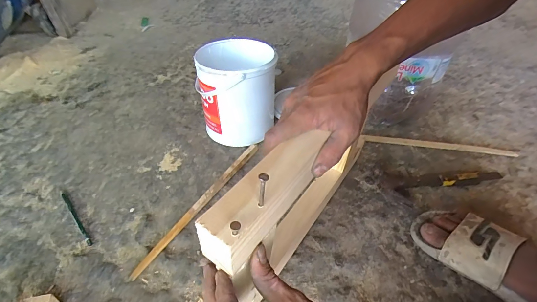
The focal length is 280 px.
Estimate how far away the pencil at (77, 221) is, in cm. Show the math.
Edges: (62, 191), (91, 245)
Real span across the line of sight: about 11.4 cm
Span in pixels = sqrt((91 - 62)^2 + (245 - 191)^2) = 61 px
Depth = focal length * real span / span in pixels = 280 * 11.4 / 61 = 52.3 cm
